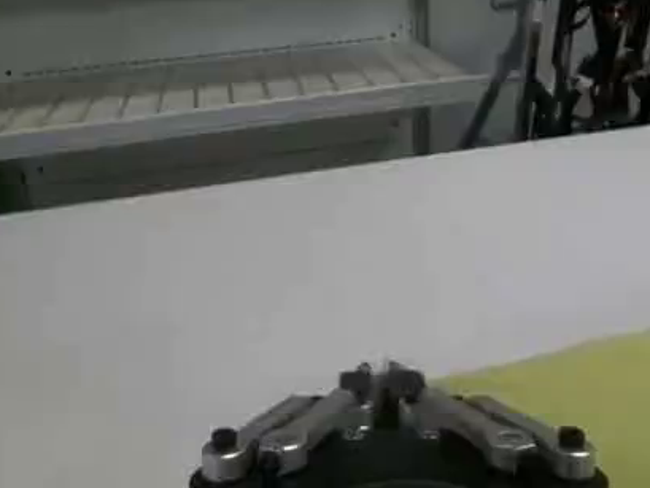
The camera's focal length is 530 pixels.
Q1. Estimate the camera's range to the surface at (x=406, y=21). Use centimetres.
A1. About 116.2 cm from the camera.

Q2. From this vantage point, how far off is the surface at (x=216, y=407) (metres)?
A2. Estimated at 0.219 m.

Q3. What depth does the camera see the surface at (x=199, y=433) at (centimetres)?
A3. It's about 20.8 cm away.

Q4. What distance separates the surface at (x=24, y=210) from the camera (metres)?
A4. Around 1.160 m.

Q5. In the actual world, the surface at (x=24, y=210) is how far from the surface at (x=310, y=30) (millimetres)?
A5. Roughly 729 mm.

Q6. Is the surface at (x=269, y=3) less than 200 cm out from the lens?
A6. yes

